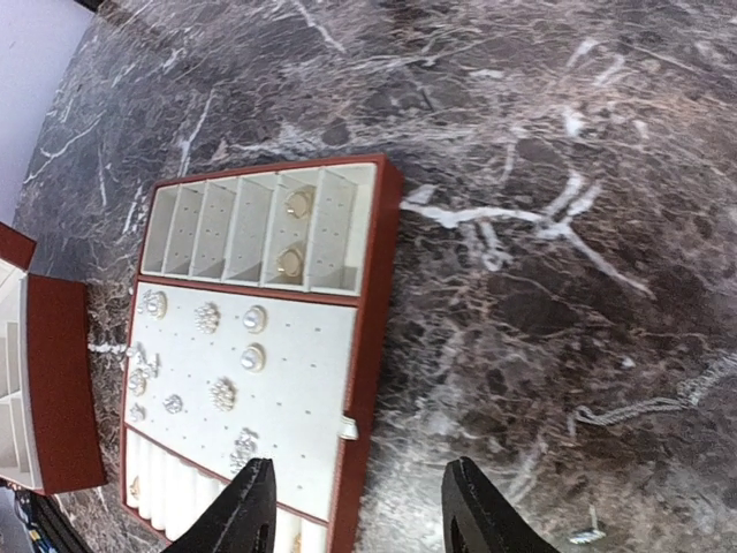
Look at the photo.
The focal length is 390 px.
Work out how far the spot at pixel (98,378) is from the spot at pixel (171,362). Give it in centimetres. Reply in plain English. Straight-line distance, the spot at pixel (98,378) to the spot at pixel (171,362): 13.3 centimeters.
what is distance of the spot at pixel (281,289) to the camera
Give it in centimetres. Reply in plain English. Seen from the camera, the spot at pixel (281,289) lies at a depth of 16.5 centimeters.
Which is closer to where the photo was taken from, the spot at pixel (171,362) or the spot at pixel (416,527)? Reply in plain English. Checking the spot at pixel (171,362) against the spot at pixel (416,527), the one with less depth is the spot at pixel (416,527).
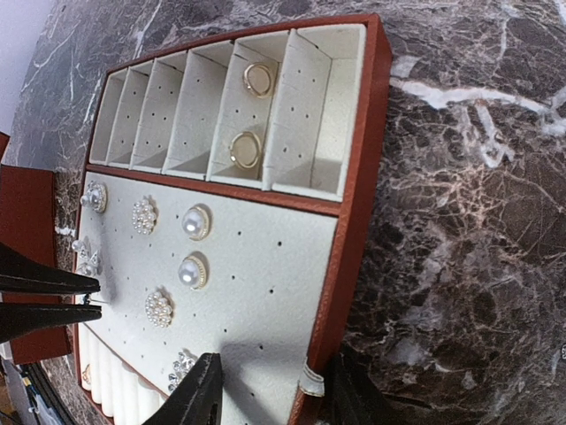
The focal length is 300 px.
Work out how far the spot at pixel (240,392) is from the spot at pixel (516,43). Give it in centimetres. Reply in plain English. Straight-line distance, the spot at pixel (240,392) to the spot at pixel (516,43): 15.2 centimeters.
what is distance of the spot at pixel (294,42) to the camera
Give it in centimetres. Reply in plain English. Seen from the camera, the spot at pixel (294,42) lies at a depth of 8.7 centimeters.
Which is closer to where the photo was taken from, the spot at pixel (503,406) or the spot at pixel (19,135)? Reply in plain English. Checking the spot at pixel (503,406) against the spot at pixel (19,135), the one with less depth is the spot at pixel (503,406).
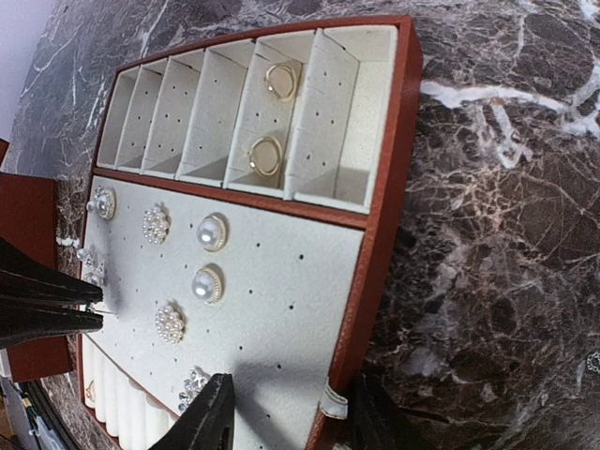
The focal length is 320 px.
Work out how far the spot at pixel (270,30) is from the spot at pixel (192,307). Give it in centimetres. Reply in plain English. Straight-line distance, the spot at pixel (270,30) to the spot at pixel (192,307): 9.8 centimeters.
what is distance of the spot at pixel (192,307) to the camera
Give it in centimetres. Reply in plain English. Seen from the camera, the spot at pixel (192,307) lies at a depth of 10.4 centimeters.
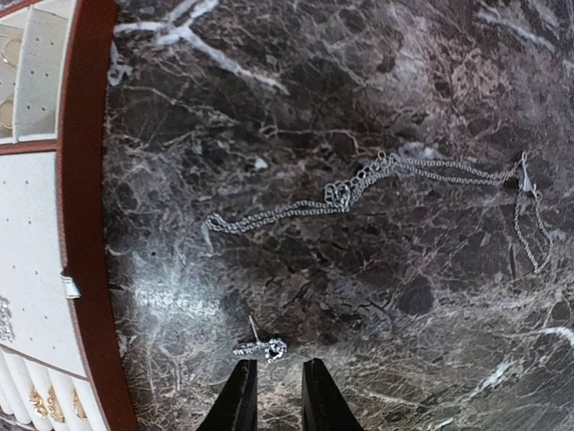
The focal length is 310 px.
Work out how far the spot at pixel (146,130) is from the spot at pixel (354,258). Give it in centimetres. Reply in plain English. Straight-line distance, the spot at pixel (146,130) to the spot at pixel (354,258): 8.8 centimeters.
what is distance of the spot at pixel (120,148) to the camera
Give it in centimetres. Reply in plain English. Seen from the camera, the spot at pixel (120,148) lies at a depth of 10.3 centimeters.
